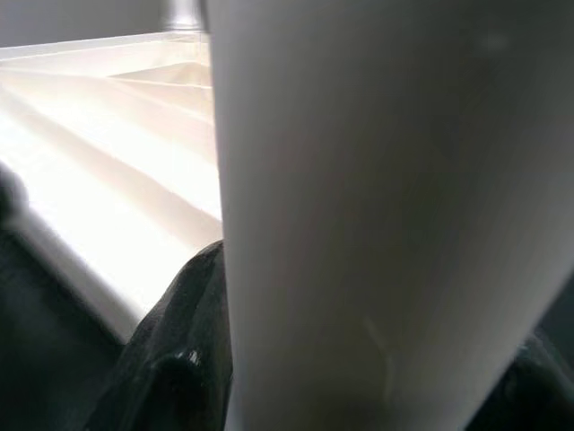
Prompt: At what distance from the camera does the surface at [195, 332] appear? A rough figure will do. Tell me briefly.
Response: 6cm or so.

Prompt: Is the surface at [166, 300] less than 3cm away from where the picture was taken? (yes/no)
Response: no

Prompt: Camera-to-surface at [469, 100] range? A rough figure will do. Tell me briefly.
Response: It's 5cm away.

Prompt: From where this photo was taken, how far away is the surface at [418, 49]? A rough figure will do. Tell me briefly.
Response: Roughly 5cm from the viewpoint.

